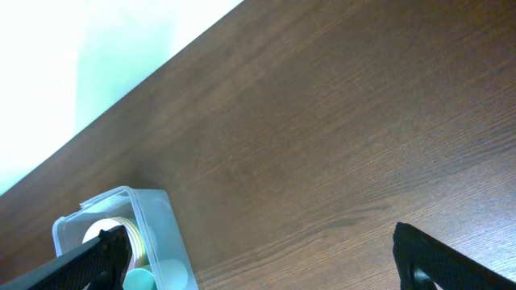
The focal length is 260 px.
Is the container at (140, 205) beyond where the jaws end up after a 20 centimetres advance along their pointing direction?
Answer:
Yes
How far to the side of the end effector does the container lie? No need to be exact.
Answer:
Left 18 centimetres
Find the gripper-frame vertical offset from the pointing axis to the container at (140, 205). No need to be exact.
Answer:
Down 18 centimetres
